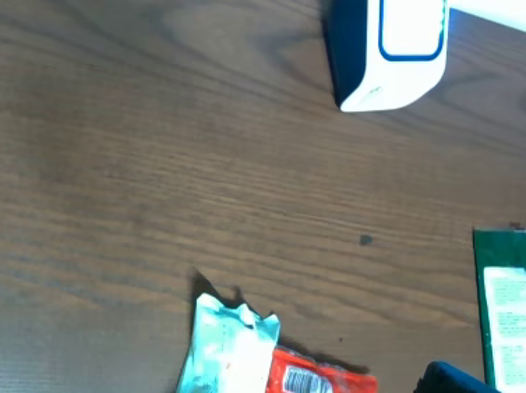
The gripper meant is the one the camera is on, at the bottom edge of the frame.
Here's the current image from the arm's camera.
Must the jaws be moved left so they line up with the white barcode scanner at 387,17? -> No
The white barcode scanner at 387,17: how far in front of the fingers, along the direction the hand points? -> Around 34.6 cm forward.
